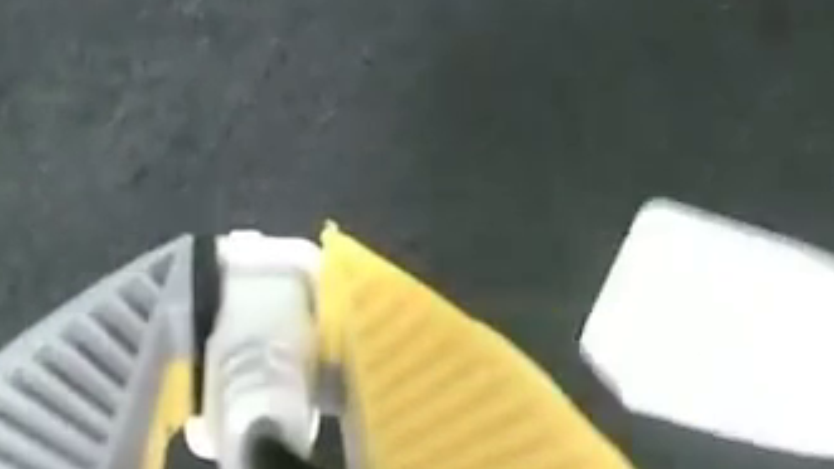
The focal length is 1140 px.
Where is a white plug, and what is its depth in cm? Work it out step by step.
Pixel: (260, 361)
Edges: (205, 360), (320, 379)
Apparent span = √((320 − 205)² + (379 − 360)²) = 117 px
Actual span ≈ 1.2 cm
Depth = focal length × actual span ÷ apparent span = 1140 × 1.2 ÷ 117 = 11.7 cm
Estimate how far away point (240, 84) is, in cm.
18.0
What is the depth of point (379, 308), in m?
0.12
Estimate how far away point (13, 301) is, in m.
0.19
